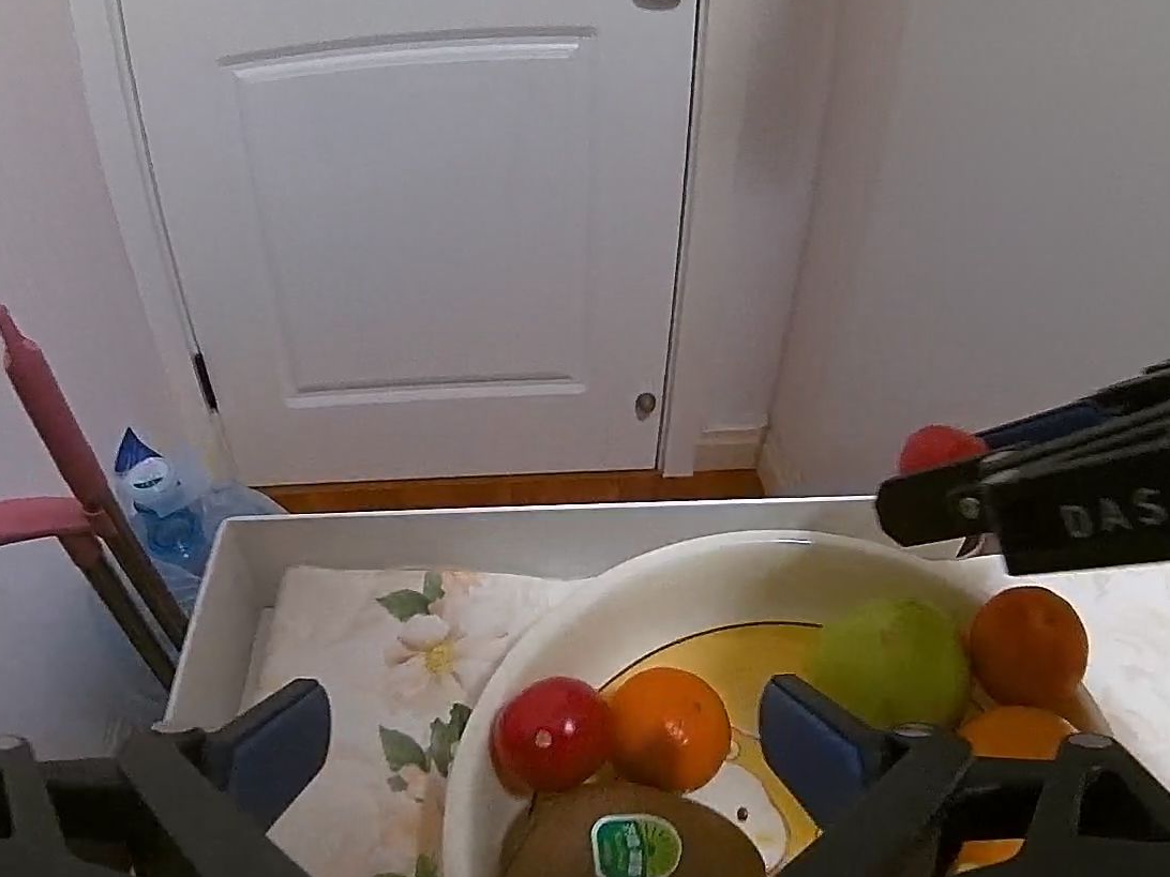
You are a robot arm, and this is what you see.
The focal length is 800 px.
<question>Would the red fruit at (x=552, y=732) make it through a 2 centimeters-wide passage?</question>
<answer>No</answer>
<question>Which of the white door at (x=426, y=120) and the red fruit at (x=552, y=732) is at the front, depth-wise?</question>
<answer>The red fruit</answer>
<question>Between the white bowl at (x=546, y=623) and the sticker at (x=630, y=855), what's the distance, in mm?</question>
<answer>About 78 millimeters</answer>
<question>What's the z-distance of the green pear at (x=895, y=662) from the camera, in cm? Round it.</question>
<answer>About 20 centimeters</answer>
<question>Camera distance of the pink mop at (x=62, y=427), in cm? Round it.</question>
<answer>About 33 centimeters</answer>
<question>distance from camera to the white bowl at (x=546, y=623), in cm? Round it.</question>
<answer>About 23 centimeters</answer>
